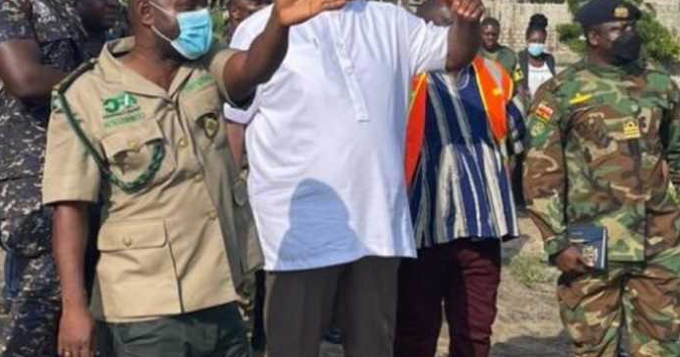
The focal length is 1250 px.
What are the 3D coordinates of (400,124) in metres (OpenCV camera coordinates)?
(0.20, -0.18, 4.22)

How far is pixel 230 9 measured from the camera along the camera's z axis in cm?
661

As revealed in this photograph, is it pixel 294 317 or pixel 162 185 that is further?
pixel 294 317

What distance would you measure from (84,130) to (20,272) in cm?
118

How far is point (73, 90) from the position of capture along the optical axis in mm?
3227

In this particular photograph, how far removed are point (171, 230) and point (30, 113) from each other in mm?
1146

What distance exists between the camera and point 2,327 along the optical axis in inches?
244

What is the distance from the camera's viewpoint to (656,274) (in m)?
4.62

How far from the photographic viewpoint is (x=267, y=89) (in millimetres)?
4108

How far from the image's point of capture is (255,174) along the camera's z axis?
13.7ft

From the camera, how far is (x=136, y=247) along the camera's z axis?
10.4 ft

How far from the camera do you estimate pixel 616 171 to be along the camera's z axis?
4595 millimetres

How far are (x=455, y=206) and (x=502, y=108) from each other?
493mm

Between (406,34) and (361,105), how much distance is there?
0.37 m

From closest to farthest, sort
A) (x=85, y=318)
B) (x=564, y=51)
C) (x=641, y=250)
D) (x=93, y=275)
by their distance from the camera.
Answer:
(x=85, y=318) → (x=93, y=275) → (x=641, y=250) → (x=564, y=51)

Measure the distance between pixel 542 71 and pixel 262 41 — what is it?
7.20 metres

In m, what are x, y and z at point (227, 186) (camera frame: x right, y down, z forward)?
(-0.30, 0.02, 3.33)

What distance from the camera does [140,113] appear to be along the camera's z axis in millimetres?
3174

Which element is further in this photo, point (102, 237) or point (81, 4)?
point (81, 4)

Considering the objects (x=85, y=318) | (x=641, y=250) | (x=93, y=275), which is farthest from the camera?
(x=641, y=250)

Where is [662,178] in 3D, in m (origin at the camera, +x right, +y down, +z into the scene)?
(1.20, 0.00, 4.68)

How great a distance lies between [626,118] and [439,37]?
0.80 meters

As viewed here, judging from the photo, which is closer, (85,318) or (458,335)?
(85,318)
